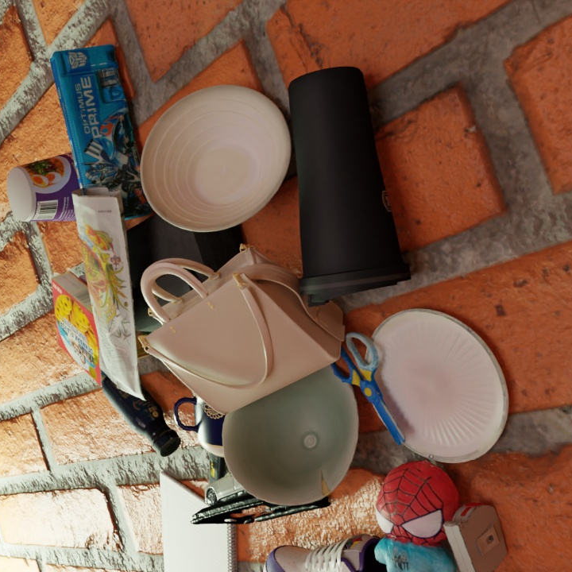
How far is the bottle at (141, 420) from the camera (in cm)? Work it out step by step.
Edge pixels: (104, 373), (172, 453)
Physical span parallel to the image plane ≈ 16.2 cm
Span in pixels = sqrt((172 - 104)^2 + (453 - 373)^2) = 105 px
Focal length ≈ 730 px
Distance = focal length * physical span / span in pixels = 730 * 16.2 / 105 = 112.6 cm
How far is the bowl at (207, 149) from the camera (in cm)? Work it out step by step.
Edge pixels: (141, 156), (291, 156)
Physical span parallel to the image plane ≈ 17.2 cm
Span in pixels = 291 - 141 = 150 px
Distance = focal length * physical span / span in pixels = 730 * 17.2 / 150 = 83.7 cm
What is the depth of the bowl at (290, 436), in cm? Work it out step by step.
Edge pixels: (230, 473), (358, 411)
Physical span parallel to the image plane ≈ 16.3 cm
Span in pixels = sqrt((358 - 230)^2 + (473 - 411)^2) = 142 px
Distance = focal length * physical span / span in pixels = 730 * 16.3 / 142 = 83.8 cm
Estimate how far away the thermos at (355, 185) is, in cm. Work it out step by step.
Edge pixels: (304, 74), (357, 292)
Physical span parallel to the image plane ≈ 21.9 cm
Span in pixels = sqrt((357 - 304)^2 + (292 - 74)^2) = 224 px
Distance = focal length * physical span / span in pixels = 730 * 21.9 / 224 = 71.4 cm
